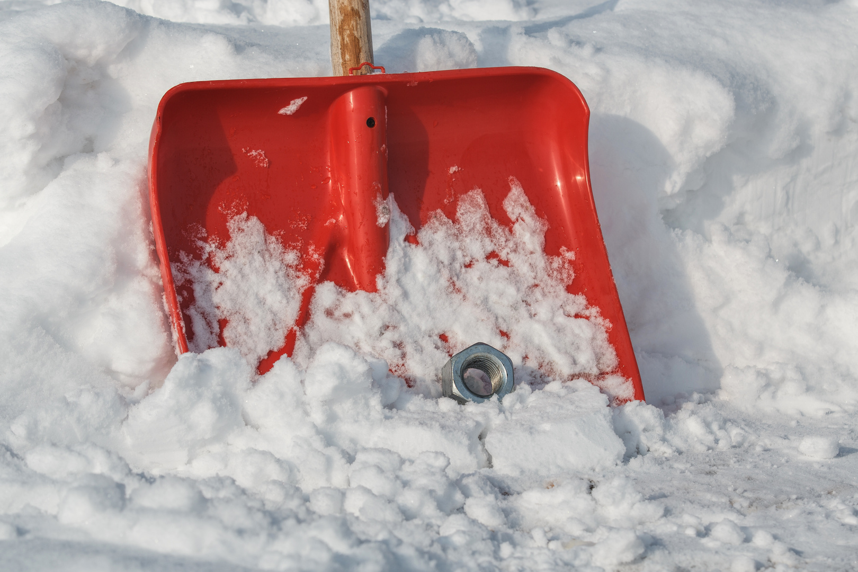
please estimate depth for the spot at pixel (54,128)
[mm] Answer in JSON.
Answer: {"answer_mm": 1020}
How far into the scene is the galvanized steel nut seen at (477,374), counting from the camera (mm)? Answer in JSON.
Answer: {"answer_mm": 1046}
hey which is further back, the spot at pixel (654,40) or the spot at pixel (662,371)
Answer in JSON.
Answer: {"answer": "spot at pixel (654,40)"}
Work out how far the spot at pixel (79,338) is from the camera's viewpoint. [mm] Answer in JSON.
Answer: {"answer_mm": 945}
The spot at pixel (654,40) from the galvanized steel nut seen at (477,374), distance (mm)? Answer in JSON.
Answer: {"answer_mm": 511}
